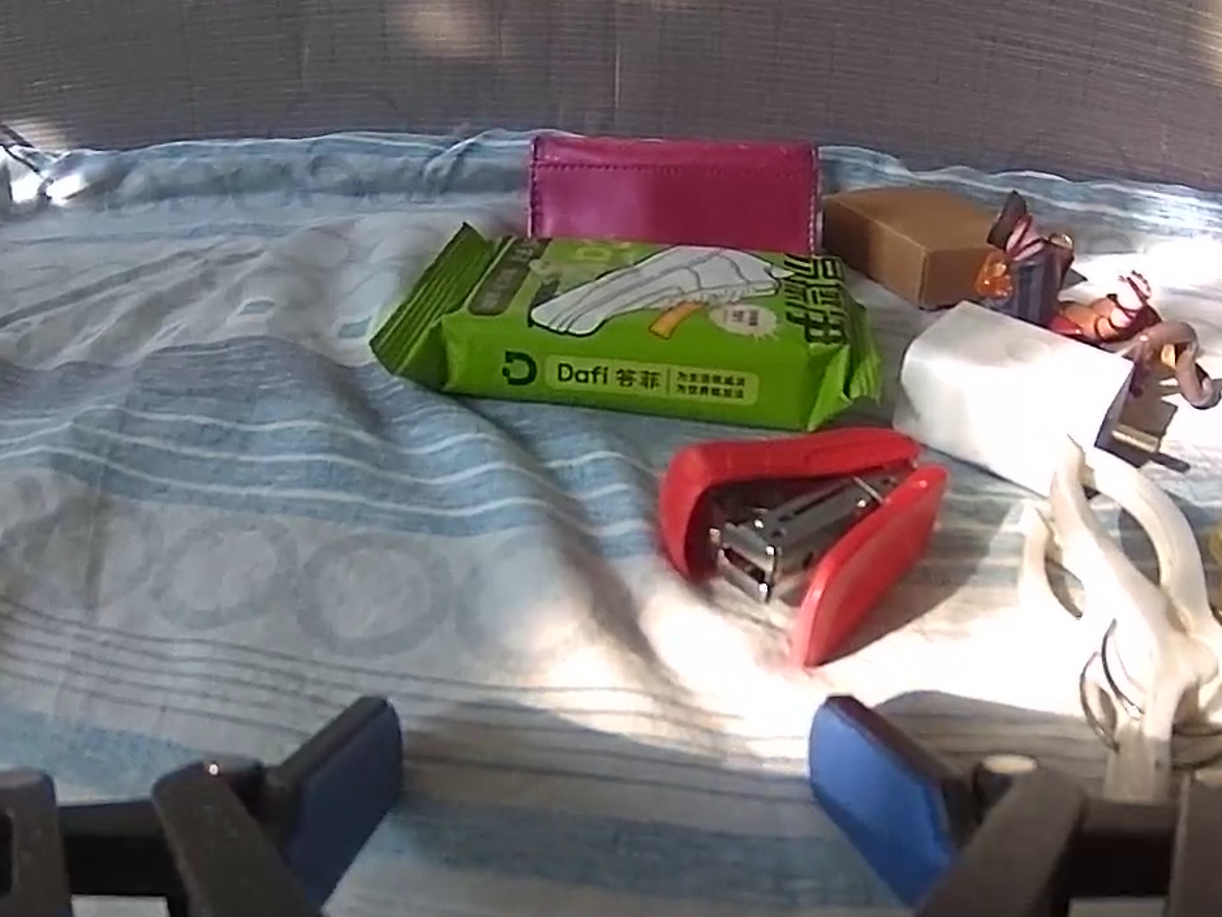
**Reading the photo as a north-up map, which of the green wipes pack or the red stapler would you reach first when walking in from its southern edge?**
The red stapler.

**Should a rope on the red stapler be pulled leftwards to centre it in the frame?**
Yes.

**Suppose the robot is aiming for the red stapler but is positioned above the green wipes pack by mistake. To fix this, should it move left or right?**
Right.

